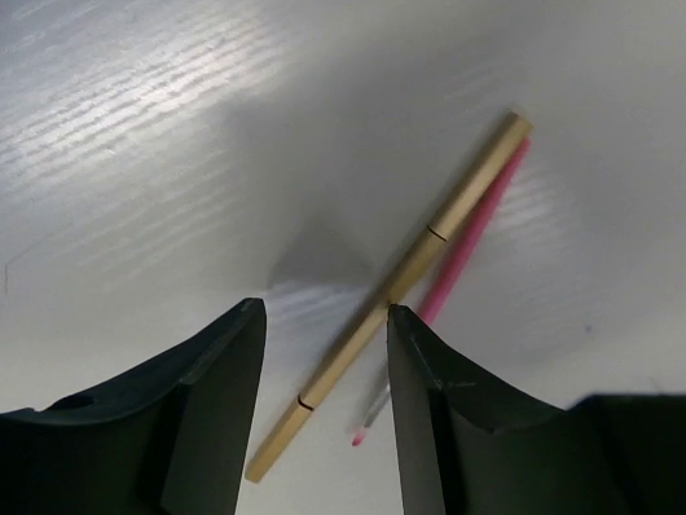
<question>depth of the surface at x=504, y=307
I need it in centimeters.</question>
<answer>approximately 16.6 cm</answer>
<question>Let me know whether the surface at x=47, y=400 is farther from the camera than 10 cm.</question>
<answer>yep</answer>
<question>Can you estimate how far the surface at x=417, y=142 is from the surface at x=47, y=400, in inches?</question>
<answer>approximately 5.9 in</answer>
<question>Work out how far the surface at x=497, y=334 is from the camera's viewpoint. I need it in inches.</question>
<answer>approximately 6.7 in</answer>
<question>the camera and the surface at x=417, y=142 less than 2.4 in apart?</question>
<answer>nope</answer>
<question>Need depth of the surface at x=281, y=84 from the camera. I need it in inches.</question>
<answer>approximately 5.3 in</answer>
